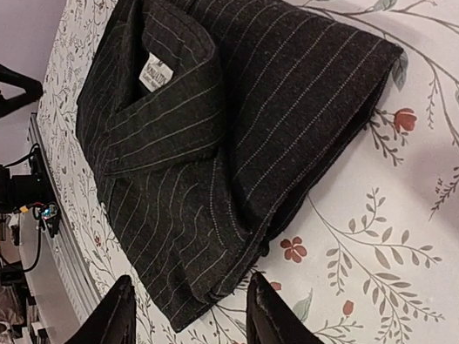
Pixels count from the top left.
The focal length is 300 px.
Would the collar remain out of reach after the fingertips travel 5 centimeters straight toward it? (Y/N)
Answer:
Y
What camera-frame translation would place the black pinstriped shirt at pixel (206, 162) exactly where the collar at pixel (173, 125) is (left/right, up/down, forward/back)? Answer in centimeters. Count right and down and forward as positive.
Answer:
[-1.6, -1.8, 0.6]
